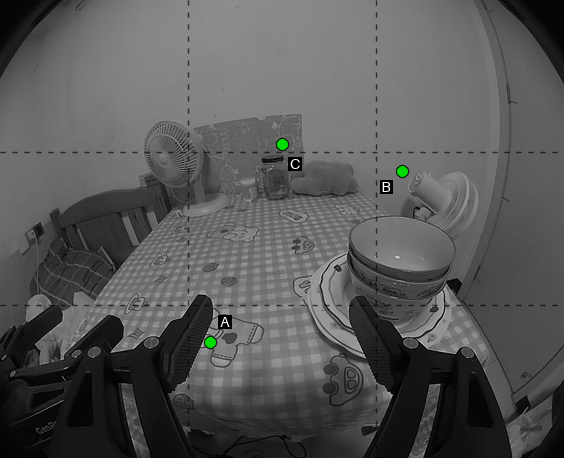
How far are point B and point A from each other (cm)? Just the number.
87.7
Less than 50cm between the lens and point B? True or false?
False.
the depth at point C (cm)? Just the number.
71.5
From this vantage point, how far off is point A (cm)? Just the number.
26.7
